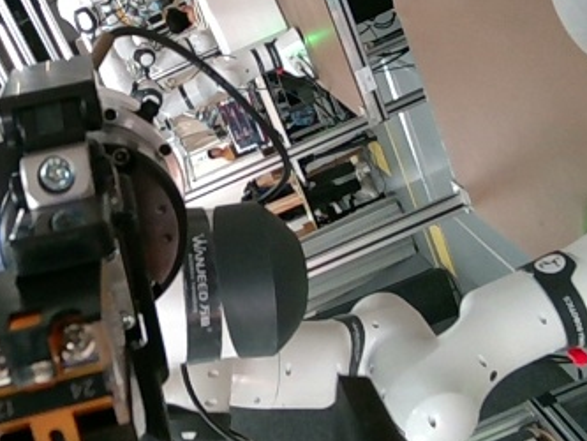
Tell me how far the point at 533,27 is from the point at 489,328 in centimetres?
41.0

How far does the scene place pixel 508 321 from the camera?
93.8cm

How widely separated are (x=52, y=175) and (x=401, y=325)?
0.844 metres

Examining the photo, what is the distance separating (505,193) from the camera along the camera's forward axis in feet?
4.536

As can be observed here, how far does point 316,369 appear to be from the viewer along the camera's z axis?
0.897 meters

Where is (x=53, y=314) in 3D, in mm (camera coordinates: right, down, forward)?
(-45, 18, 125)

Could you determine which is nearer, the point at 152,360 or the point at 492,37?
the point at 152,360

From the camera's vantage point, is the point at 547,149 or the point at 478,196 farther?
the point at 478,196

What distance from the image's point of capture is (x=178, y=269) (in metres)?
0.269

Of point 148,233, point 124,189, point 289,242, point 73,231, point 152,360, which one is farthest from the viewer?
point 289,242

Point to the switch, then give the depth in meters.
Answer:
(55, 426), 0.128 meters

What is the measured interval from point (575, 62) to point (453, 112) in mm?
533

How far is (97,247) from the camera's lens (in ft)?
0.460

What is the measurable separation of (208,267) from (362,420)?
0.276 m

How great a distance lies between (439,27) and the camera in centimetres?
129.0

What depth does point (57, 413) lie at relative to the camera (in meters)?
0.127

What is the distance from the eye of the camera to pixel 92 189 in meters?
0.162

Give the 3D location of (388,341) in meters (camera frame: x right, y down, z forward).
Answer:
(0.121, 0.156, 0.950)
